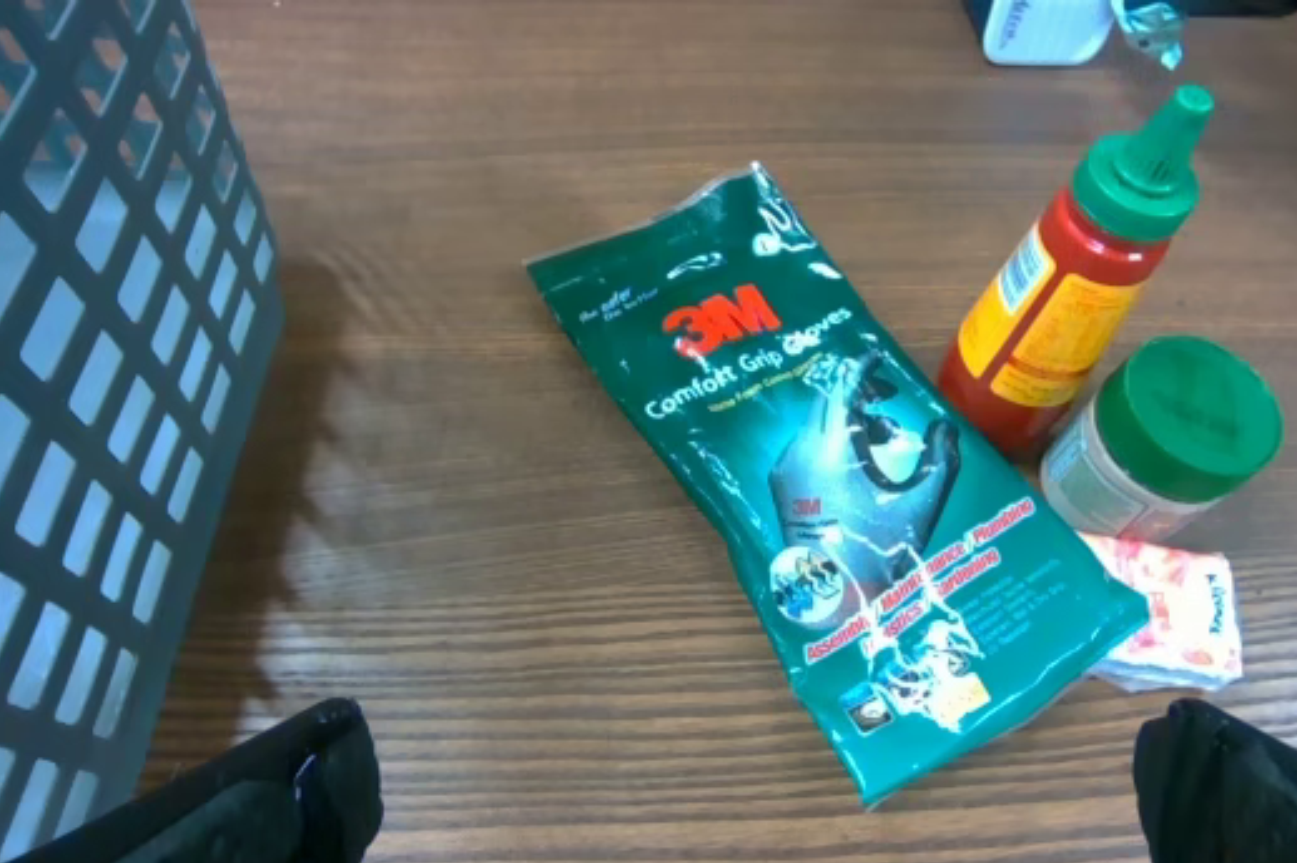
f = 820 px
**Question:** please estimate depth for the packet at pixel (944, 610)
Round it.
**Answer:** 13 inches

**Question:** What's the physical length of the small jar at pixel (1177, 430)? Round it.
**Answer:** 4 inches

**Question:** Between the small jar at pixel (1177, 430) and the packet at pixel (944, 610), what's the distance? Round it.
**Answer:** 4 inches

